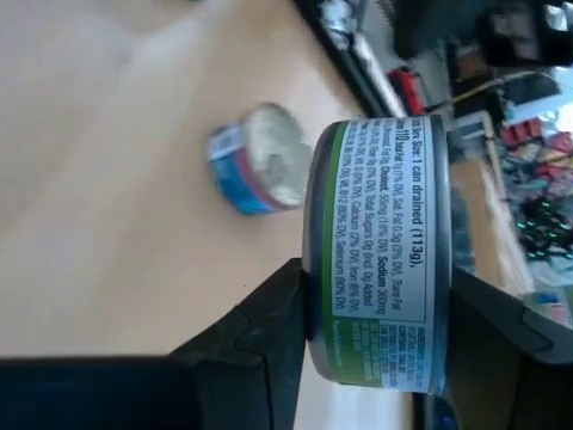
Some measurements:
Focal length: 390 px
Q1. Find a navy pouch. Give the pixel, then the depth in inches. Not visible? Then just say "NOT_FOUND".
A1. NOT_FOUND

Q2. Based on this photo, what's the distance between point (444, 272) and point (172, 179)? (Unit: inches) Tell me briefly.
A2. Straight line: 8.4 inches.

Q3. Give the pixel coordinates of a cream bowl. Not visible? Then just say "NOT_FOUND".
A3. NOT_FOUND

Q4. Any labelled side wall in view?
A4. Yes.

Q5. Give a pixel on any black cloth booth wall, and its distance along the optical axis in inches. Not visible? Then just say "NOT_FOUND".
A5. NOT_FOUND

